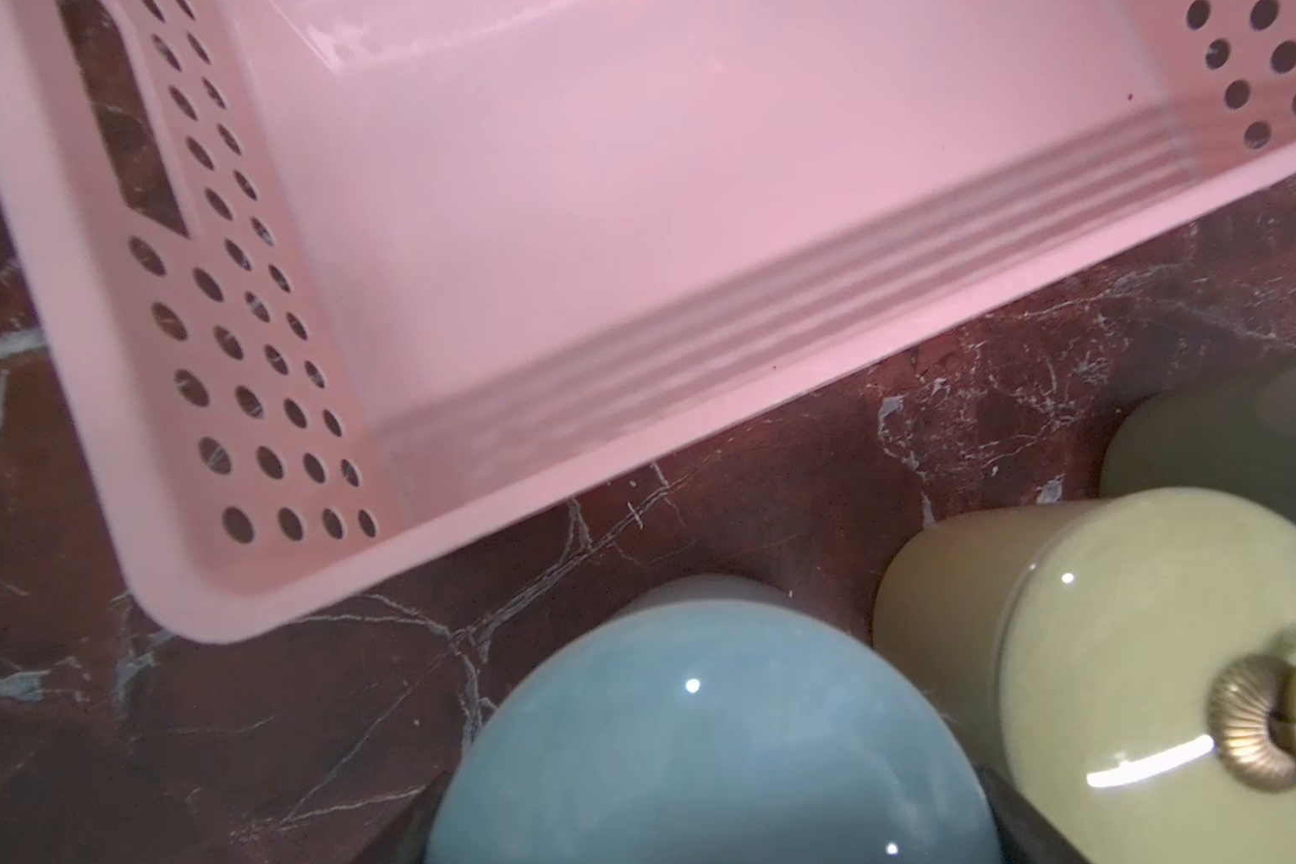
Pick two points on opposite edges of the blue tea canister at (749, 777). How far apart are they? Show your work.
Real size ≈ 7.0 cm
Edge pixels: (454, 777), (976, 777)
Size in the image = 976 - 454 = 522 px
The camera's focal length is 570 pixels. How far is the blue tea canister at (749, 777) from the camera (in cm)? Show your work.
Distance = focal length * real size / size in the image = 570 * 7.0 / 522 = 7.6 cm
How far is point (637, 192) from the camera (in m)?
0.201
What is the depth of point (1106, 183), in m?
0.213
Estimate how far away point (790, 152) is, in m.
0.206
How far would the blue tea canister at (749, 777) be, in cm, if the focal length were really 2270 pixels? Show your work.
Distance = focal length * real size / size in the image = 2270 * 7.0 / 522 = 30.4 cm
